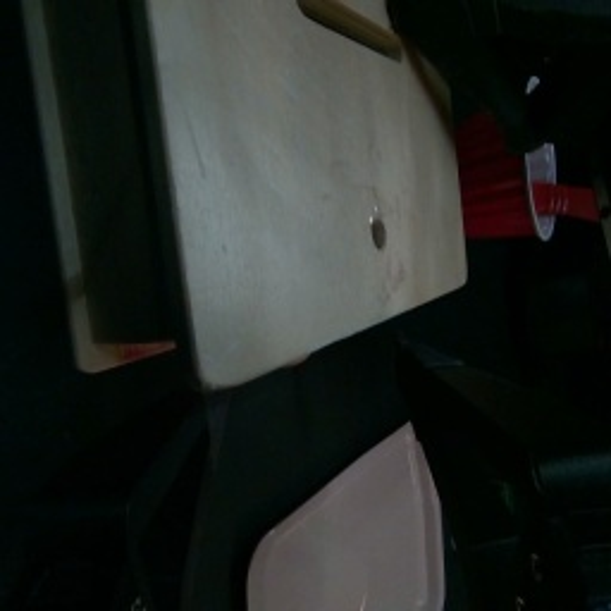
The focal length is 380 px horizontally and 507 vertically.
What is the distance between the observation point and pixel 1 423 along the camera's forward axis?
131 millimetres

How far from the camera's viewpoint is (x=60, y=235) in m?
0.142

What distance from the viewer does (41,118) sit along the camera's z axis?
139 millimetres

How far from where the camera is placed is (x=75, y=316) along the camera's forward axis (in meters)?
0.144

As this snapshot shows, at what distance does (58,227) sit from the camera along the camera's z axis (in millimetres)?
142
